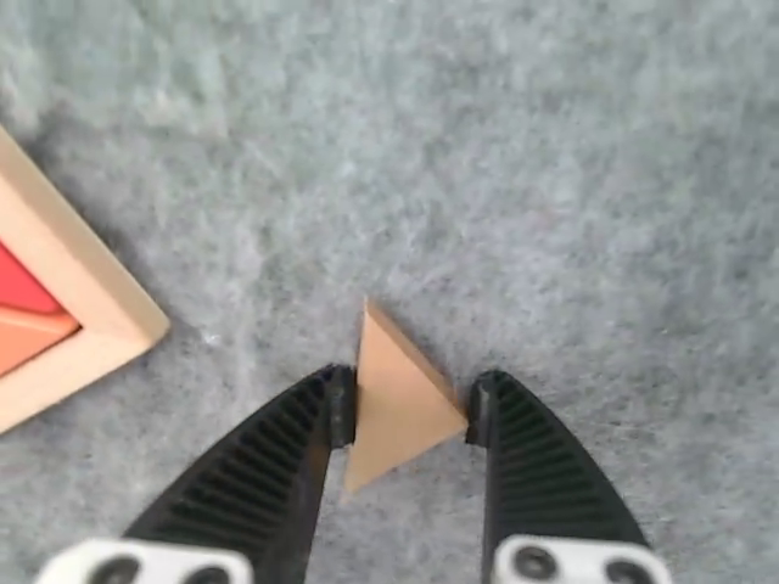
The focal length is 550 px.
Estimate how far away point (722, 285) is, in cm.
11.0
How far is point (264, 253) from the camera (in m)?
0.11
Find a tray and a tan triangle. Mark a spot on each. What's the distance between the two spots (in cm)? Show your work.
Tray: pixel (77, 303), depth: about 10.1 cm
Tan triangle: pixel (392, 415), depth: about 11.9 cm
Offset in the image plane: about 6.3 cm
Depth offset = 11.9 - 10.1 = 1.8 cm
Distance = sqrt(offset in the image plane^2 + depth offset^2) = sqrt(6.3^2 + 1.8^2) = 6.6 cm
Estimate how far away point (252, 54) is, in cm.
9.0
